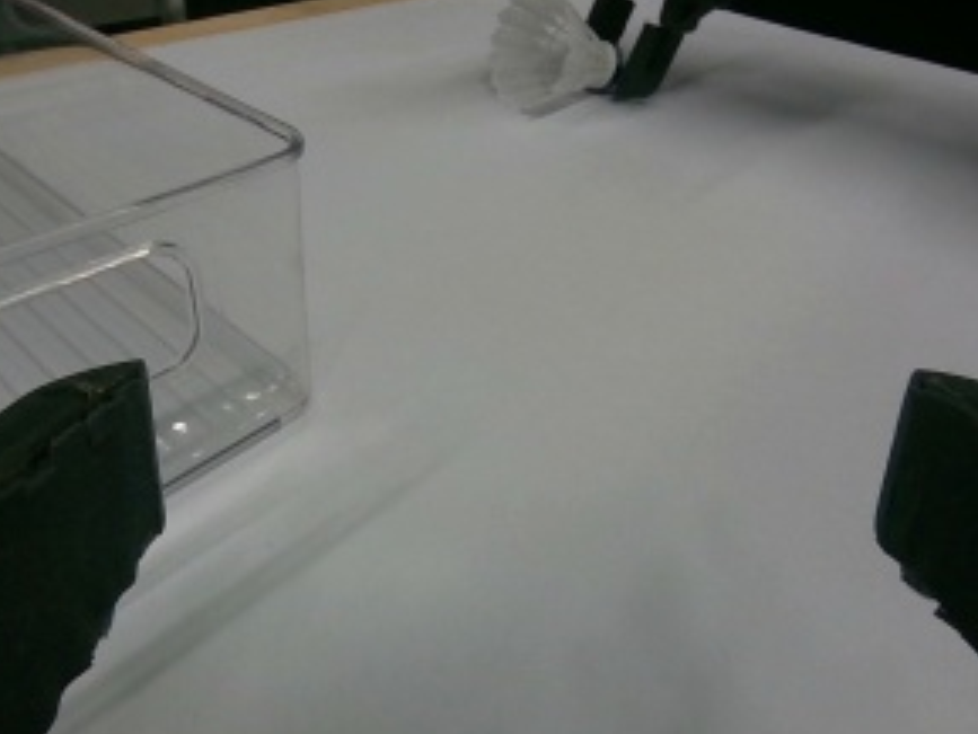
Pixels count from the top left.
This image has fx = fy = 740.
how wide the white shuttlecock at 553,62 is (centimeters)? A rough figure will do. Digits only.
6
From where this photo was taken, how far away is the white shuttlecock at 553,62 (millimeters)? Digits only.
398
